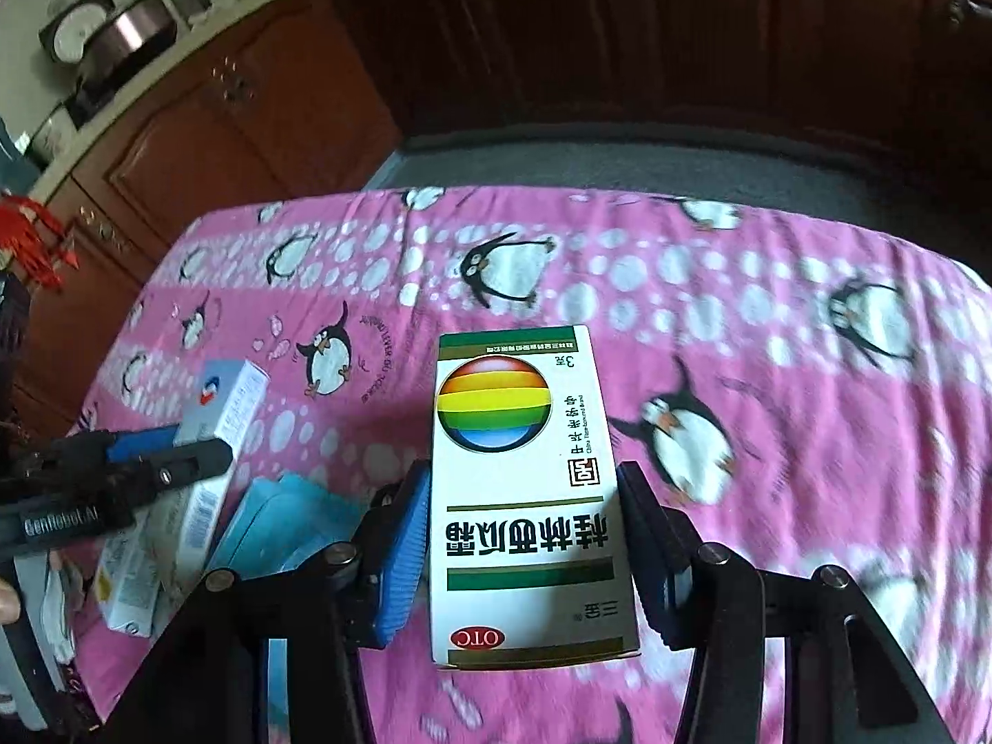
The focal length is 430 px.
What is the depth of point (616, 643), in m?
0.082
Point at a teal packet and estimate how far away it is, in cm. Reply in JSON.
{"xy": [273, 523], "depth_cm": 15.0}
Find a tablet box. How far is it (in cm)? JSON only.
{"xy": [229, 406], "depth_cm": 16.8}
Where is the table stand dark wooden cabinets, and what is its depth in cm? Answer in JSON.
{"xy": [583, 14], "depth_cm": 73.9}
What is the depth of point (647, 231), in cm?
20.8
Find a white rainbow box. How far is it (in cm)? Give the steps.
Pixel: (528, 496)
Edge pixels: (430, 505), (617, 491)
Size in pixels = sqrt((617 - 430)^2 + (505 - 491)^2) = 188 px
True size ≈ 4.9 cm
Depth = focal length * true size / size in pixels = 430 * 4.9 / 188 = 11.2 cm
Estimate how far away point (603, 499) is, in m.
0.105
